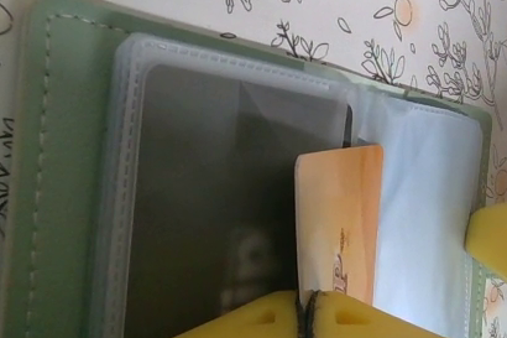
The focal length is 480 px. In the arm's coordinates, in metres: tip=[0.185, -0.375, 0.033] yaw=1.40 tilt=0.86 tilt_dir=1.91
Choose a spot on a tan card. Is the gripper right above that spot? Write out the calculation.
Tan card: pixel (336, 182)
Going straight down, the gripper lands at: (255, 295)
Error right in the picture ≈ 0.016 m
Error up in the picture ≈ 0.024 m
Picture right, in the arm's axes = (cos(yaw), sin(yaw)) = (cos(1.40), sin(1.40)) = (0.170, 0.985)
Picture up, in the arm's axes = (-sin(yaw), cos(yaw)) = (-0.985, 0.170)
Move = error right · picture right + error up · picture up = 0.016 · (0.170, 0.985) + 0.024 · (-0.985, 0.170) = (-0.021, 0.020) m
New position = tip + move = (0.185, -0.375) + (-0.021, 0.020) = (0.164, -0.355) m
Length of the move = √((-0.021)² + 0.020²) = 0.029 m
Lined up (within 0.02 m)? 0.029 ≥ 0.02, so no
